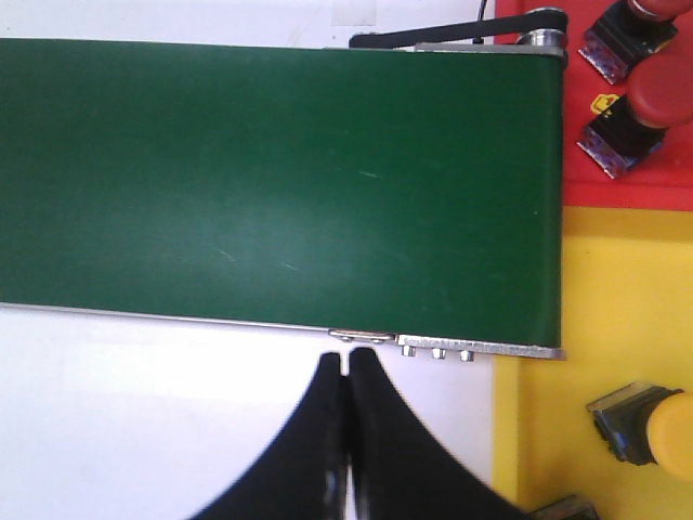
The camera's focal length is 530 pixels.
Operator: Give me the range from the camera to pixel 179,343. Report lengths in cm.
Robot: about 33.7 centimeters
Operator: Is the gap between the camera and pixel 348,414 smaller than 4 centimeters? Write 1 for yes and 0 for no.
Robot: 0
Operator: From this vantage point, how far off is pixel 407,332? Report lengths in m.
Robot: about 0.258 meters
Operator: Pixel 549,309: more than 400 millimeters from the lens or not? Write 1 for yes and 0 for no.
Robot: 0
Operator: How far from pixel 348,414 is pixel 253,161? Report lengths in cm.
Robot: about 21.1 centimeters
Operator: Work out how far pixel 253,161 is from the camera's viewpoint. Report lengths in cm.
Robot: about 28.0 centimeters
